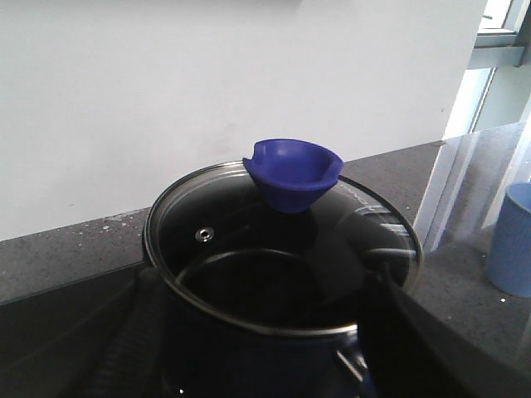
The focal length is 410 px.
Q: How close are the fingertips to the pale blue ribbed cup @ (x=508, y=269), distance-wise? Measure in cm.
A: approx. 42.2 centimetres
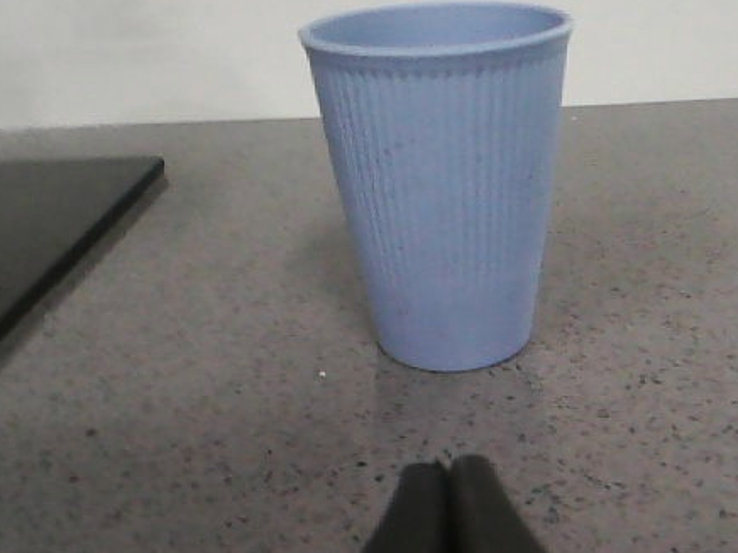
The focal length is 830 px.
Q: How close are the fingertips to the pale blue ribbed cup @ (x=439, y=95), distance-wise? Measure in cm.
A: approx. 13.4 centimetres
